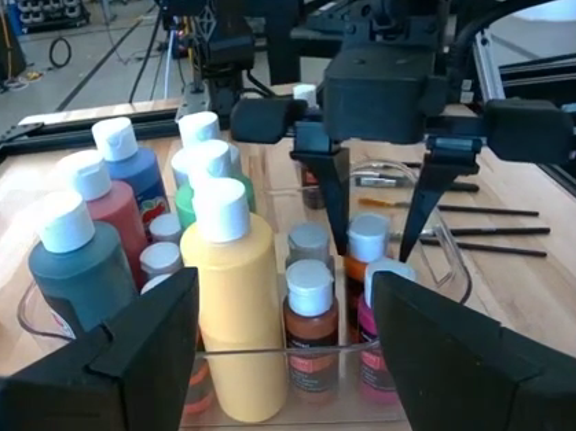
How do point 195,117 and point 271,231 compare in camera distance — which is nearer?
point 271,231

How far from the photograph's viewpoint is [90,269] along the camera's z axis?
0.218 meters

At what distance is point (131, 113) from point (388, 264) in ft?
2.010

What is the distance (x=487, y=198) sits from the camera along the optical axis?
0.491 metres

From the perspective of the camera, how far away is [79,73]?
3837 millimetres

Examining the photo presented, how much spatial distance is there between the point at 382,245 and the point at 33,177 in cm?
53.3

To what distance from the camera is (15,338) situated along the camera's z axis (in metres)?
0.360

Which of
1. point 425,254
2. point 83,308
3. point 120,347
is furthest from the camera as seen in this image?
point 425,254

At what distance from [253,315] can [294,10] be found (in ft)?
2.657

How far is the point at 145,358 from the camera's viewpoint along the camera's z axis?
0.067 meters

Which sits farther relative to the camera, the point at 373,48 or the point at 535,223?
the point at 535,223

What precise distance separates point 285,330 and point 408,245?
97 mm

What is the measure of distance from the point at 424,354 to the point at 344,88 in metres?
0.149

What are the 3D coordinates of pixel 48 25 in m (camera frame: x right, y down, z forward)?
(-2.579, -2.055, 4.519)

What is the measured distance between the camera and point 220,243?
218 millimetres

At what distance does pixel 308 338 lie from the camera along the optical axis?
0.839ft

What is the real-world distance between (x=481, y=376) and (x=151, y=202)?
0.934ft

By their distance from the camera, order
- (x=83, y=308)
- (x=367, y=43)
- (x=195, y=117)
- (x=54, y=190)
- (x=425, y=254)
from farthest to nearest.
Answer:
(x=54, y=190)
(x=425, y=254)
(x=195, y=117)
(x=367, y=43)
(x=83, y=308)

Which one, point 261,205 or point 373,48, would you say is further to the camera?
point 261,205

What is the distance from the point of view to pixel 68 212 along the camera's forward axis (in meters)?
0.214

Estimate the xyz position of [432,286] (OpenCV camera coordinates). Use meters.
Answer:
(0.121, 0.060, 0.390)

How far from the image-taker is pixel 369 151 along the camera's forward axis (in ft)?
1.960

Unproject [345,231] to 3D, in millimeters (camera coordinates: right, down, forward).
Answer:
(38, 11, 304)
